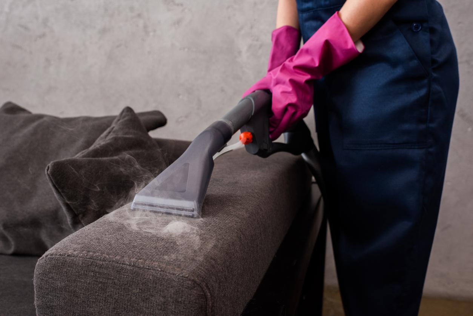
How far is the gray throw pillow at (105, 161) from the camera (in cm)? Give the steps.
Endpoints: (56, 198), (152, 128)
True size ≈ 27.4 cm
Size in pixels = √((152 − 56)² + (198 − 128)²) = 119 px
Focal length ≈ 400 px
Depth = focal length × true size ÷ size in pixels = 400 × 27.4 ÷ 119 = 92.1 cm
